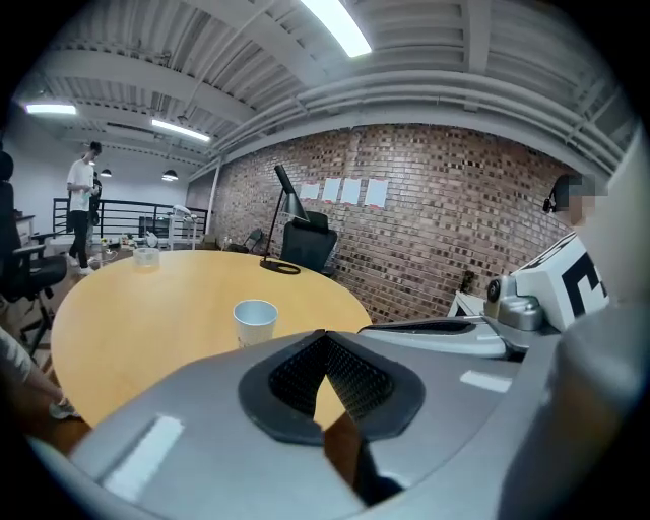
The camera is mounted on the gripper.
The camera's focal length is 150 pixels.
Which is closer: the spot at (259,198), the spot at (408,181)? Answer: the spot at (408,181)
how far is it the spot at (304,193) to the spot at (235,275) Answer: roughly 1.75 meters
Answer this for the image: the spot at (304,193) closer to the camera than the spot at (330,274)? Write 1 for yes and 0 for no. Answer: 0
